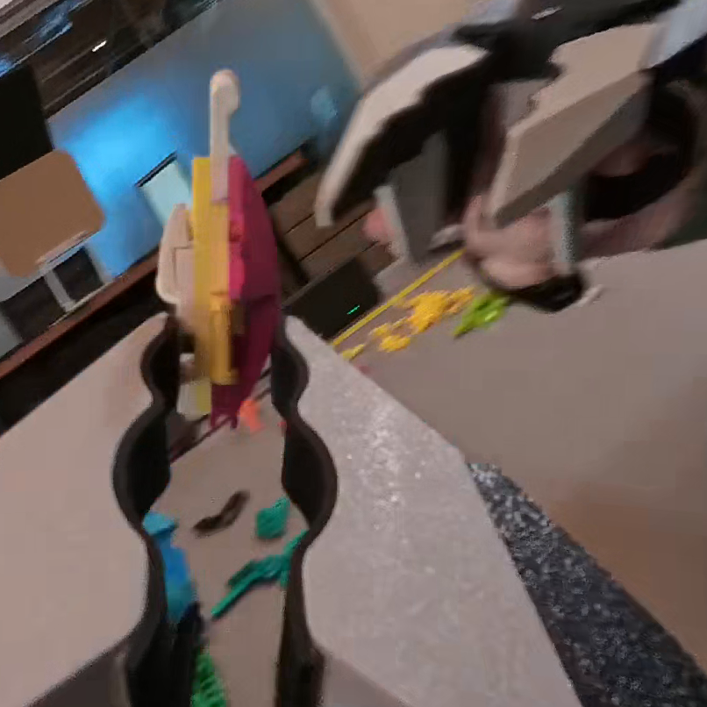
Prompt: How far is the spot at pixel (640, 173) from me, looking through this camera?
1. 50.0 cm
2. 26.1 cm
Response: 2

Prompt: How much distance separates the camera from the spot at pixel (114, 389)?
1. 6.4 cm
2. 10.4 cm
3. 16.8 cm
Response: 2

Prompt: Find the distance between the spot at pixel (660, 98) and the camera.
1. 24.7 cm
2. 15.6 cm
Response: 1

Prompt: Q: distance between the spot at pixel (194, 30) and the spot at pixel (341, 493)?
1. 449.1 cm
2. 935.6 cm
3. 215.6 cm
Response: 1

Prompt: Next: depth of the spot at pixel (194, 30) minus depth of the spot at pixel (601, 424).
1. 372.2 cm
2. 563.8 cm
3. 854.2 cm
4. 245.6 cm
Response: 1

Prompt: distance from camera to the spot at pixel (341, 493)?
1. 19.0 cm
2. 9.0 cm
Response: 2

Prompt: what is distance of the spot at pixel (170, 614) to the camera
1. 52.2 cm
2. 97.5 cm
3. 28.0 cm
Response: 3

